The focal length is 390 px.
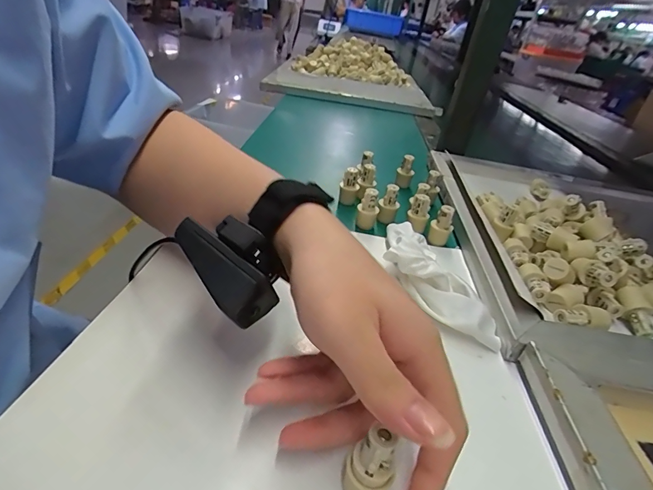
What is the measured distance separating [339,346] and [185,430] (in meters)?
0.104

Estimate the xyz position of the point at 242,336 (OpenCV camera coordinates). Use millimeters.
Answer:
(-59, 64, 272)

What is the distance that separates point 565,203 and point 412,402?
372 millimetres

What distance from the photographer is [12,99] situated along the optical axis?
0.190 m

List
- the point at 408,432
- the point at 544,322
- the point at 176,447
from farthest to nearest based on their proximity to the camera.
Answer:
the point at 544,322, the point at 176,447, the point at 408,432

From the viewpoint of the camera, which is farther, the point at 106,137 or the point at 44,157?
the point at 106,137

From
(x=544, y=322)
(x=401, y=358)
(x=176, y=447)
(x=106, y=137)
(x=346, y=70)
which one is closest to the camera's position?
(x=401, y=358)

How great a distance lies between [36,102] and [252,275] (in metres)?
0.141

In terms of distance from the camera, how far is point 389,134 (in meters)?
0.941

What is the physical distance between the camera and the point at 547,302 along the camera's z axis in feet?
1.132

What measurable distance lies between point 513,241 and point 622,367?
167mm

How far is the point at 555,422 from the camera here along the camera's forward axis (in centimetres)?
23.1

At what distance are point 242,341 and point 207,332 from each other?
2.7cm

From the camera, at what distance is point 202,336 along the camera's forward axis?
0.886 ft

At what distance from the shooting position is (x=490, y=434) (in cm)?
25.5

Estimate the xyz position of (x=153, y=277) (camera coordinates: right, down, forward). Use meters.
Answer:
(-0.138, 0.026, 0.312)

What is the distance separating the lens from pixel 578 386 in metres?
0.246

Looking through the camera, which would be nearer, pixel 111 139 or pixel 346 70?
pixel 111 139

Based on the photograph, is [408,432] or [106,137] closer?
[408,432]

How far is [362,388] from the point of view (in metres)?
0.166

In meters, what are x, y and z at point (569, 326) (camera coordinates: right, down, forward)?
(0.188, 0.063, 0.304)

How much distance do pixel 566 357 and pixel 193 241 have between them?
0.253 metres

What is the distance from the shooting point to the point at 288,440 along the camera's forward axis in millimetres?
201
